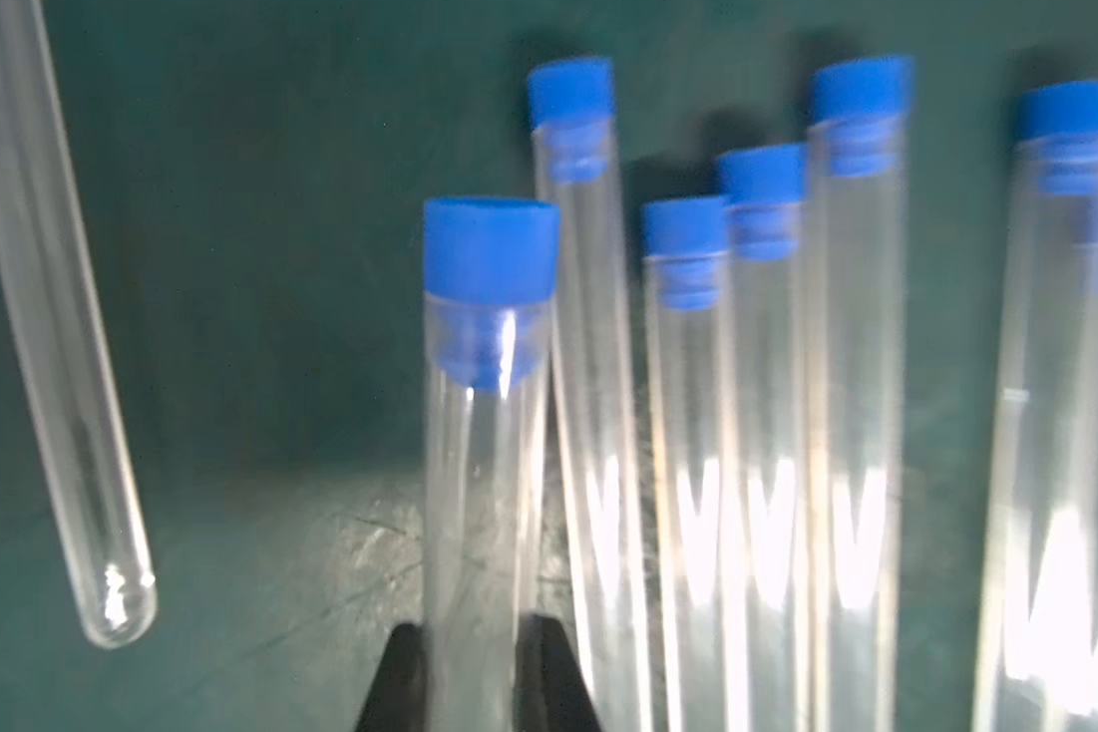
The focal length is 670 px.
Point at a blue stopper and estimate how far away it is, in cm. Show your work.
Position in the image: (862, 94)
Opposite edges: (814, 116), (906, 116)
Apparent span = 906 - 814 = 92 px
Physical span: about 1.7 cm
Distance = focal length * physical span / apparent span = 670 * 1.7 / 92 = 12.4 cm
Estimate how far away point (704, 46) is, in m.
0.13
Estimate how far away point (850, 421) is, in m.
0.14
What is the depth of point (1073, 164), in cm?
13.4
